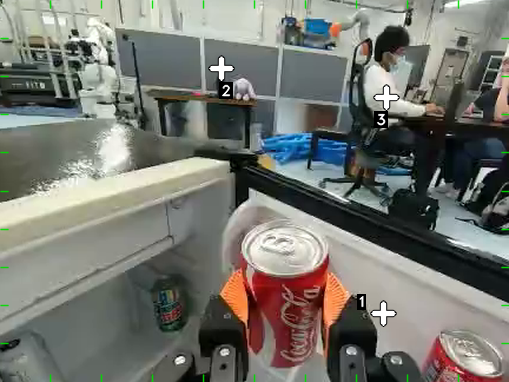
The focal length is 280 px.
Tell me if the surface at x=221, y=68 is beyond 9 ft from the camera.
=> Yep
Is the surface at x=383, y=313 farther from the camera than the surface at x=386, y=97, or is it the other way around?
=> The surface at x=386, y=97
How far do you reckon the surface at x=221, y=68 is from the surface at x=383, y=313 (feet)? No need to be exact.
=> 12 ft
